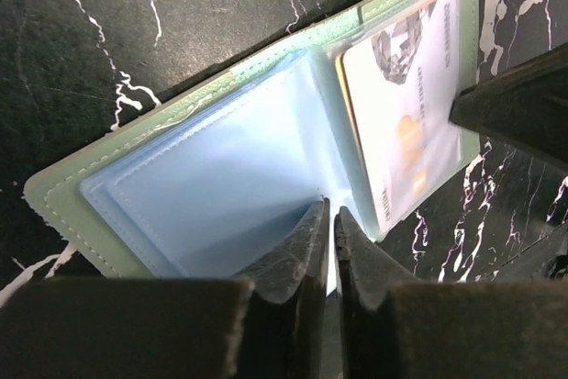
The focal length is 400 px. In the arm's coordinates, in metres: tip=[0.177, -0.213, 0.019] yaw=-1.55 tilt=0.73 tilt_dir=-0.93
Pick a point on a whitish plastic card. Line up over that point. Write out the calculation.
Whitish plastic card: pixel (403, 113)
Going straight down, the gripper lands at: (327, 209)
Gap right in the picture ≈ 0.036 m
Gap up in the picture ≈ 0.030 m
Picture right, in the arm's axes = (cos(yaw), sin(yaw)) = (cos(-1.55), sin(-1.55)) = (0.021, -1.000)
Picture up, in the arm's axes = (-sin(yaw), cos(yaw)) = (1.000, 0.021)
Move = gap right × picture right + gap up × picture up = 0.036 × (0.021, -1.000) + 0.030 × (1.000, 0.021) = (0.031, -0.035) m
Target = tip + move = (0.177, -0.213) + (0.031, -0.035) = (0.208, -0.248) m
Length of the move = √(0.031² + (-0.035)²) = 0.047 m
Already lined up (within 0.02 m)? 0.047 ≥ 0.02, so no
